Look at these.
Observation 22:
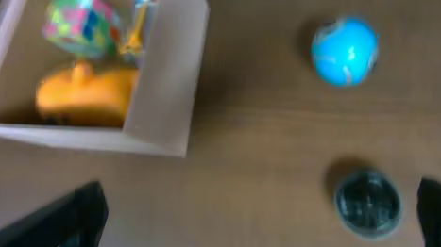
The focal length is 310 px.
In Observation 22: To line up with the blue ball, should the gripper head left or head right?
right
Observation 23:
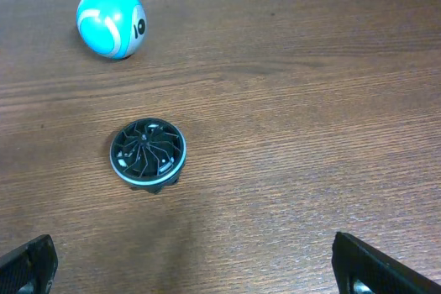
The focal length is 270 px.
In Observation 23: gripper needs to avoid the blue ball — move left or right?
right
